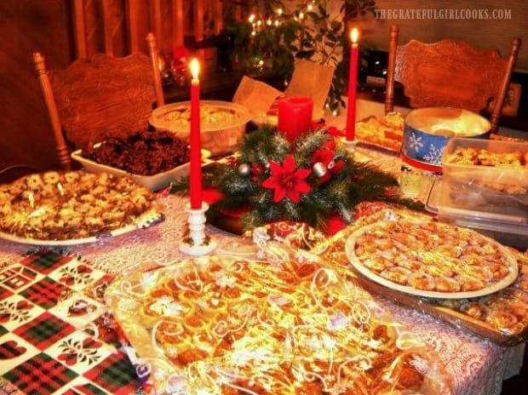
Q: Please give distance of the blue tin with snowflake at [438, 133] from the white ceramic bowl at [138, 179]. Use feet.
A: ~2 ft
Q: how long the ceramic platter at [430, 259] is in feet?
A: ~1 ft
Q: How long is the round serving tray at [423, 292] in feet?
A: ~1 ft
